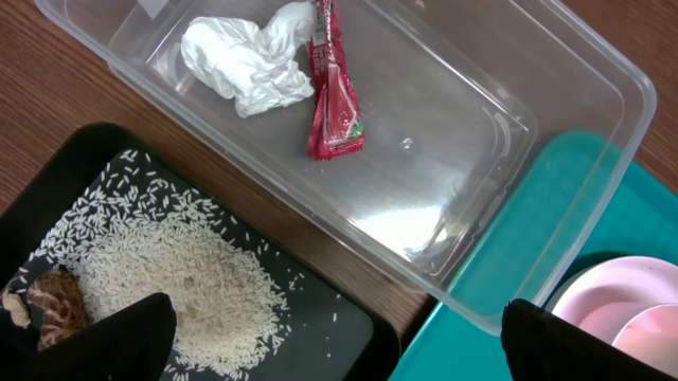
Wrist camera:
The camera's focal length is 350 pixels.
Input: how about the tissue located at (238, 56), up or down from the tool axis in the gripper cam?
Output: Up.
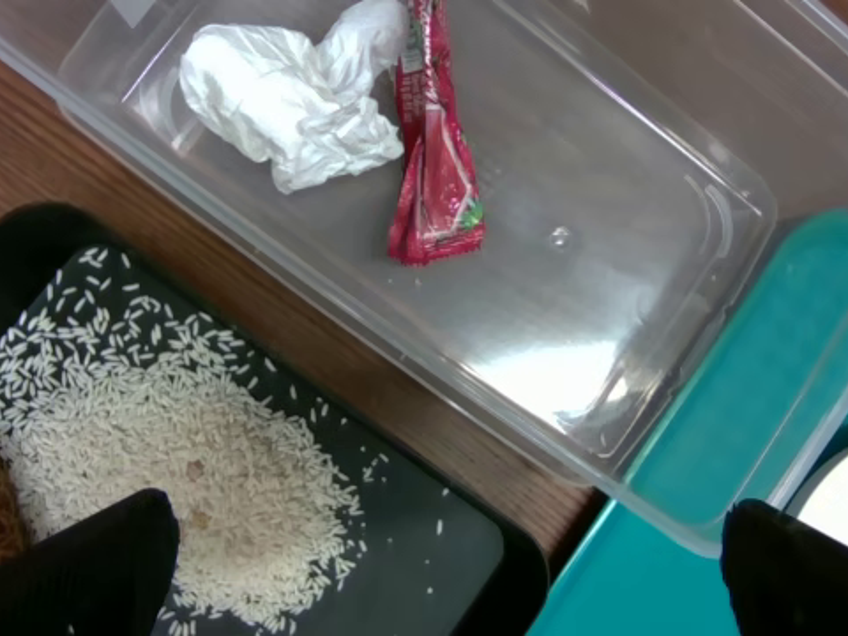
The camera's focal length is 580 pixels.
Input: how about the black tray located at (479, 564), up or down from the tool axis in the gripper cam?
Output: Down.
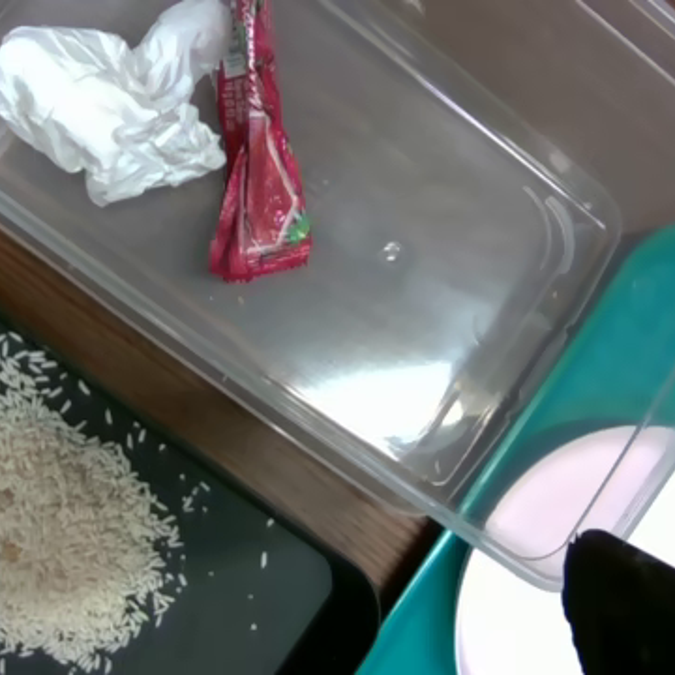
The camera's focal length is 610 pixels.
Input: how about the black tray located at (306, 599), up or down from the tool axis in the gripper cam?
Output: Down.
